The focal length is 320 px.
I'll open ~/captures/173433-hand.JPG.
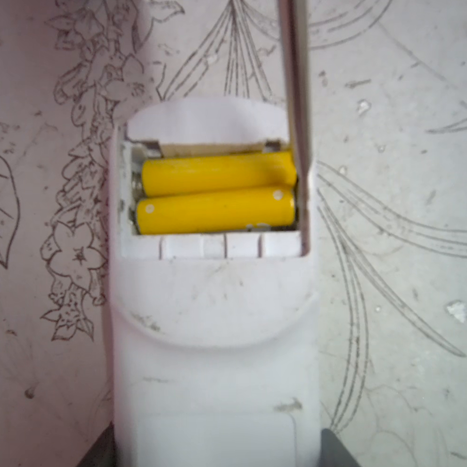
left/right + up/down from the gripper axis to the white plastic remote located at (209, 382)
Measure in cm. 0.1 cm left; 2.7 cm up
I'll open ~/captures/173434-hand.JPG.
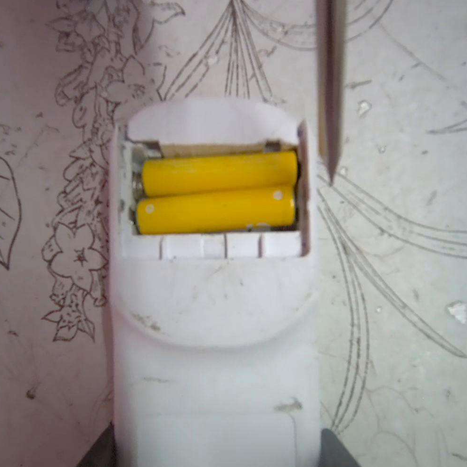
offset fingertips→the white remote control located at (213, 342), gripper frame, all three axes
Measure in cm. 0.0 cm left; 3.6 cm up; 0.2 cm forward
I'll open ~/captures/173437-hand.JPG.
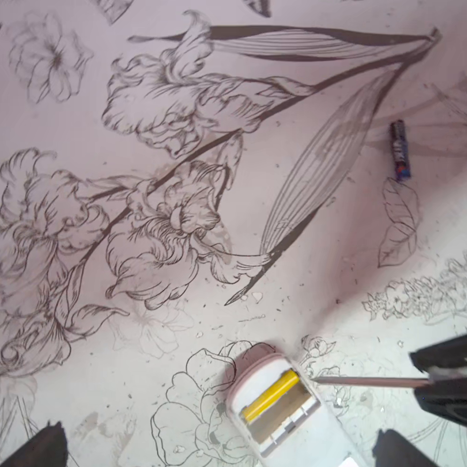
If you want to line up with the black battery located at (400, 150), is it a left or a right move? right
